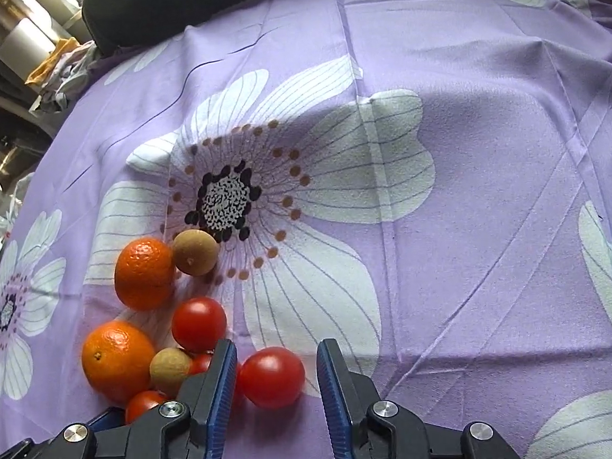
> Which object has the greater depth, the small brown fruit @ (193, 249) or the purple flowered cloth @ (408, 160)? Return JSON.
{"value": "small brown fruit"}
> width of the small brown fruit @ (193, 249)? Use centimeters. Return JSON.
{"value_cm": 2.6}
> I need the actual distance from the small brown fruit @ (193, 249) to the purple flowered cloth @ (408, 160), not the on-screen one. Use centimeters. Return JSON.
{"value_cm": 12.2}
